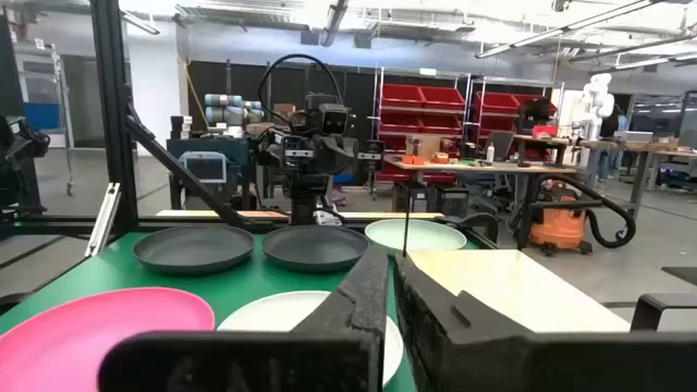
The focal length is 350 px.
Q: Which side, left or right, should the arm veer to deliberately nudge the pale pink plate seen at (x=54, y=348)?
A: Left.
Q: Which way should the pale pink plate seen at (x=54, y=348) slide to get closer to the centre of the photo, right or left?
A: Right.
